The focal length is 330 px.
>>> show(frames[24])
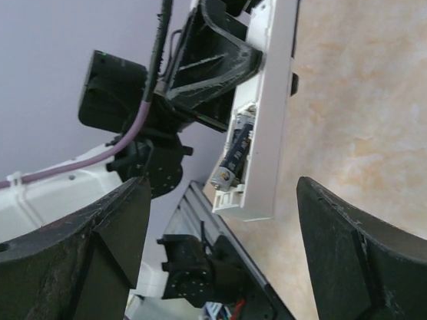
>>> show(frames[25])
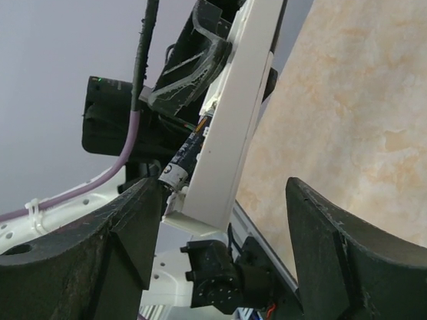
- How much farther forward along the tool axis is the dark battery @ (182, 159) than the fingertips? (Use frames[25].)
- 10 millimeters
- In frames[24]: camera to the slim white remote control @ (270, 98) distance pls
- 184 millimeters
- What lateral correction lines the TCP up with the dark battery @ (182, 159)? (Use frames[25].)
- 18 millimeters to the left
